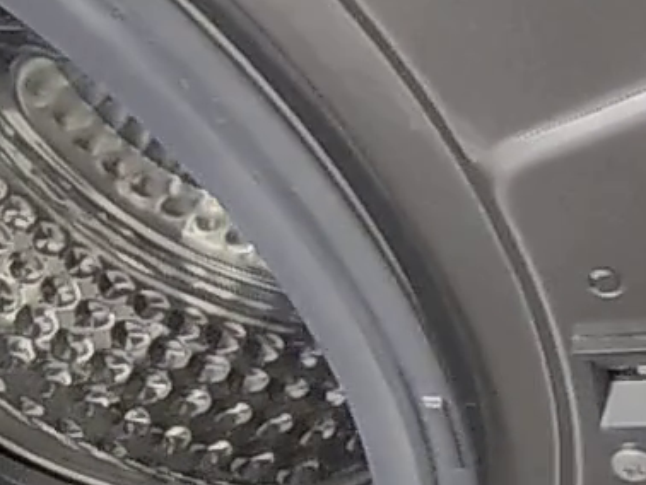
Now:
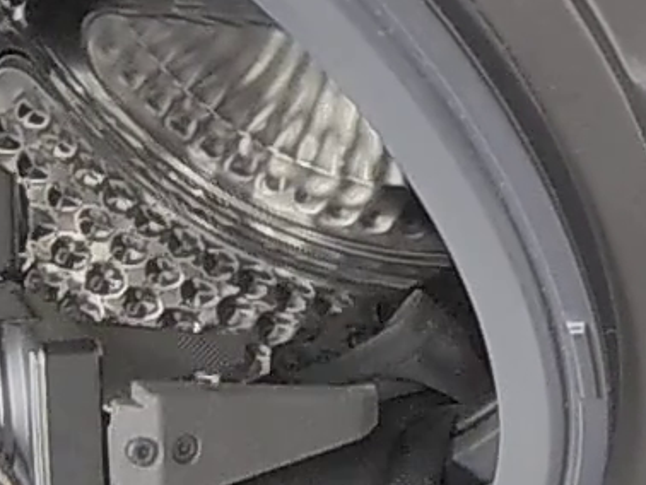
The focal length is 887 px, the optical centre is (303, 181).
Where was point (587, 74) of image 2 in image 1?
[428, 157]
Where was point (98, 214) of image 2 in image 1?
[28, 256]
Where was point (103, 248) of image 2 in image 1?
[32, 290]
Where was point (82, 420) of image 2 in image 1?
moved
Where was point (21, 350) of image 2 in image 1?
moved
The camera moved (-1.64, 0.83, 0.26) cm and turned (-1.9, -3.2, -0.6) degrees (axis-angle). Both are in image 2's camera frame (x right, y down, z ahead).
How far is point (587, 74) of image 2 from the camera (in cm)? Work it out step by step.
Same point in image 1: (428, 157)
Lens distortion: too large to triangulate
Estimated depth: about 12.9 cm
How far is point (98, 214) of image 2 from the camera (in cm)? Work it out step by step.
Same point in image 1: (28, 256)
Lens distortion: too large to triangulate
Estimated depth: about 54.4 cm
